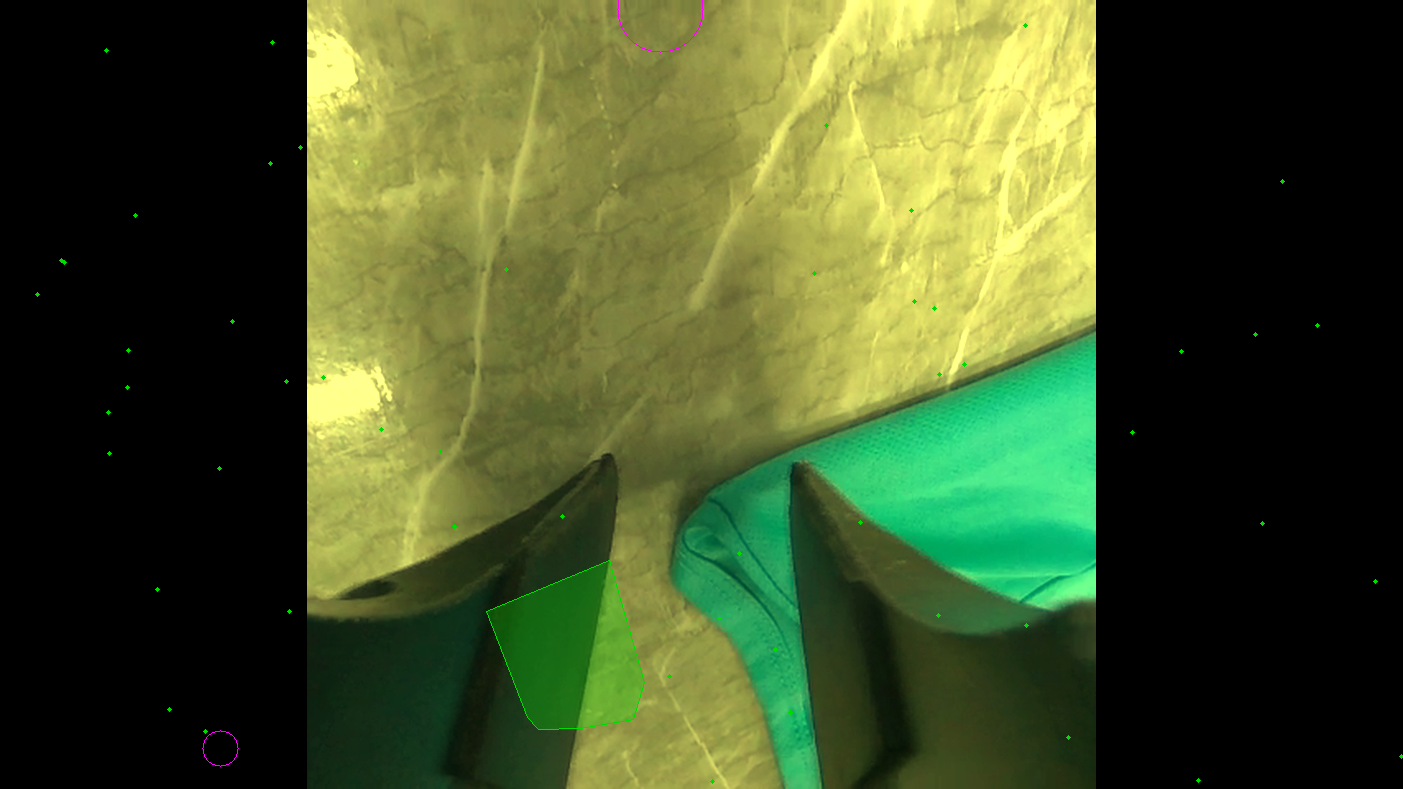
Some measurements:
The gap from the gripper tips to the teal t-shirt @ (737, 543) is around 28 mm.
